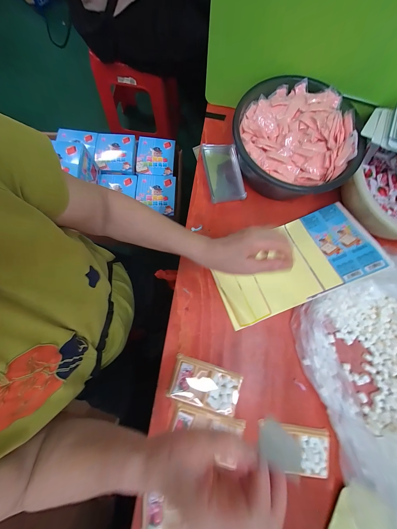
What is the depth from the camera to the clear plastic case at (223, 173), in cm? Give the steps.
Edges: (217, 145), (229, 201)
True size across the view ≈ 13.6 cm
Size in pixels = sqrt((229 - 217)^2 + (201 - 145)^2) = 57 px
Focal length ≈ 190 px
Depth = focal length * true size / size in pixels = 190 * 13.6 / 57 = 45.3 cm
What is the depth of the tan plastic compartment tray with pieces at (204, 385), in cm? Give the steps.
Edges: (173, 375), (239, 396)
True size across the view ≈ 13.4 cm
Size in pixels = sqrt((239 - 173)^2 + (396 - 375)^2) = 69 px
Depth = focal length * true size / size in pixels = 190 * 13.4 / 69 = 36.9 cm
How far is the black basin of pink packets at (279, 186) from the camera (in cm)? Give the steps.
Edges: (234, 140), (365, 140)
True size across the view ≈ 29.5 cm
Size in pixels = 365 - 234 = 131 px
Depth = focal length * true size / size in pixels = 190 * 29.5 / 131 = 42.8 cm
